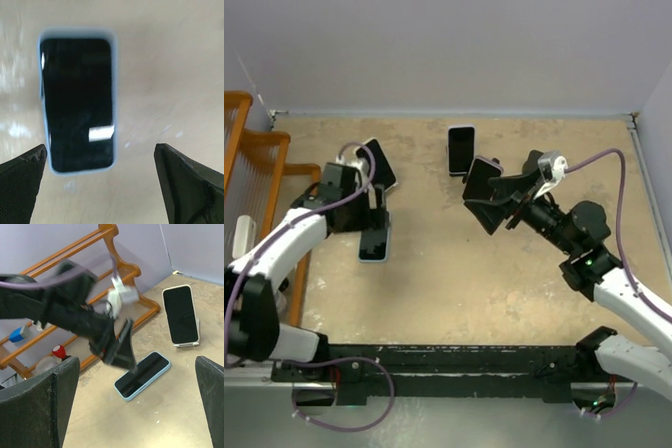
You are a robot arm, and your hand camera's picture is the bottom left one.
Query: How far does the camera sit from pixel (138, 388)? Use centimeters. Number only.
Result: 49.1
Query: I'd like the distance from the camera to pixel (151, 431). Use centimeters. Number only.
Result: 41.0
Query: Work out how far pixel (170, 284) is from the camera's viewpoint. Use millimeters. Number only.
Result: 823
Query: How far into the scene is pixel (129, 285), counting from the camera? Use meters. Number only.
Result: 0.701
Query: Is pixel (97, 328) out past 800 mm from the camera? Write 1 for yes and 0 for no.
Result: 0
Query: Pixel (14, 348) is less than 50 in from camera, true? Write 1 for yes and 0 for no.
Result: 1
